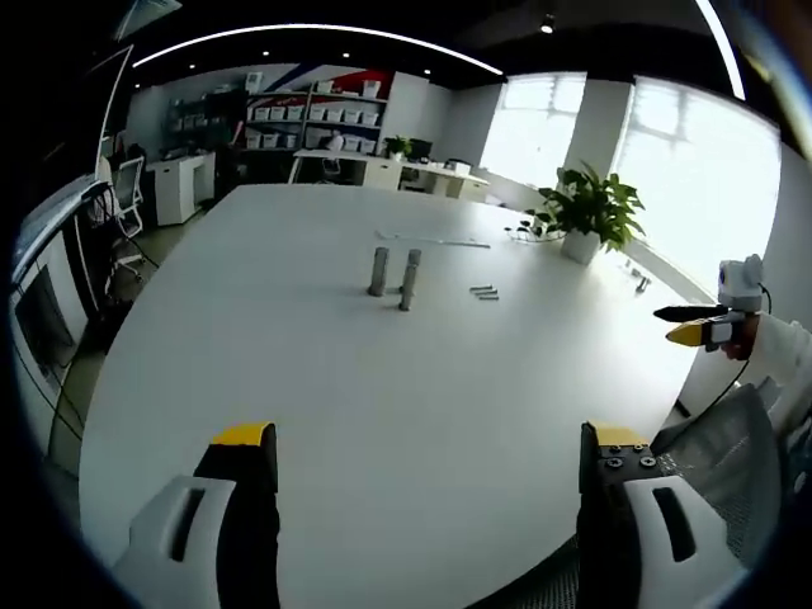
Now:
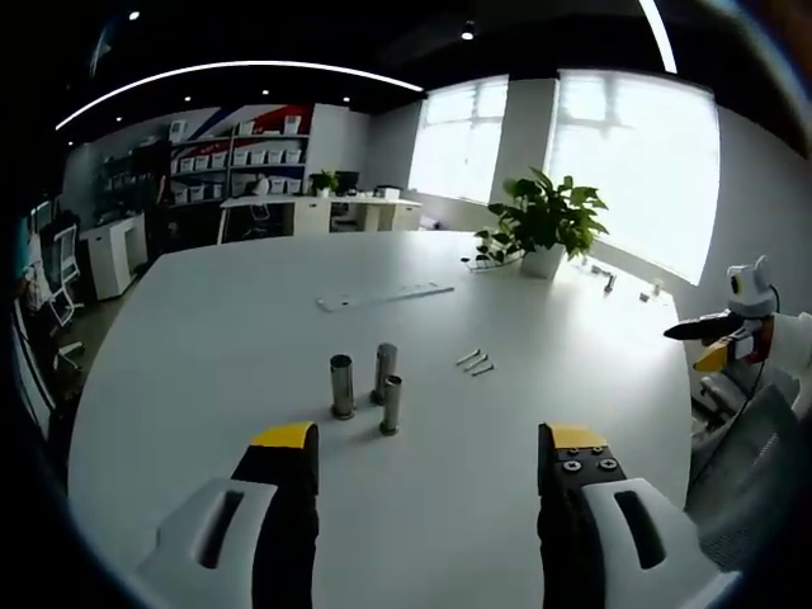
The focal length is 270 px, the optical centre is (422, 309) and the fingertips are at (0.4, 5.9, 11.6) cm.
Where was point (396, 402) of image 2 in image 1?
[412, 283]
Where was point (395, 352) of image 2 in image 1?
[419, 254]
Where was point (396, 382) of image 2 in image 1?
[414, 265]
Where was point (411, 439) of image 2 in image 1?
[418, 320]
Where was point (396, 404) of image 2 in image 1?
[411, 284]
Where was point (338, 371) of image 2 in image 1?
[378, 260]
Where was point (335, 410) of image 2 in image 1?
[370, 290]
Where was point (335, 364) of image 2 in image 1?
[378, 254]
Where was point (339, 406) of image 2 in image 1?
[374, 289]
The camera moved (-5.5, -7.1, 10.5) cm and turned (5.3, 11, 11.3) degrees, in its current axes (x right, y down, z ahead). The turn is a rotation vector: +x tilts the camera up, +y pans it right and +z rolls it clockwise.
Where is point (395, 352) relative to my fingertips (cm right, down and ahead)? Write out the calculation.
In image 1: (419, 254)
Lens distortion: small
Without the rotation = (419, 254) rotated by (-5.3, -11, -11.3) degrees = (359, 285)
Disparity in y = 285 - 352 = -67 px
Pixels from centre = 285 - 309 = -24 px
Depth = (focal length * move down - pixels from centre * move ahead) / disparity = (270 * (-7.1) - (-24) * 10.5) / (-67) = (-1917 - (-252)) / (-67) = -1665 / (-67) = 24.9 cm
Right of the camera = (x - centre x) * depth / focal length = (395 - 422) * 24.9 / 270 = -2.5 cm
Down from the camera = (y - centre y) * depth / focal length = (352 - 309) * 24.9 / 270 = 4.0 cm
From the fingertips = (right, down, depth) - fingertips = (-2.5, 4.0, 24.9) - (0.4, 5.9, 11.6) = (-2.9, -1.9, 13.3) cm
Between the fingers? no
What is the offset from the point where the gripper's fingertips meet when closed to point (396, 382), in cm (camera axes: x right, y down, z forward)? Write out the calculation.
In image 1: (414, 265)
Lens distortion: small
Without the rotation = (414, 265) rotated by (-5.3, -11, -11.3) degrees = (356, 297)
Disparity in y = 297 - 382 = -85 px
Pixels from centre = 297 - 309 = -12 px
Depth = (focal length * move down - pixels from centre * move ahead) / disparity = (270 * (-7.1) - (-12) * 10.5) / (-85) = (-1917 - (-126)) / (-85) = -1791 / (-85) = 21.1 cm
Right of the camera ≈ -2.1 cm
Down from the camera ≈ 5.9 cm
From the fingertips = (right, down, depth) - fingertips = (-2.1, 5.9, 21.1) - (0.4, 5.9, 11.6) = (-2.5, 0.0, 9.5) cm
Between the fingers? no
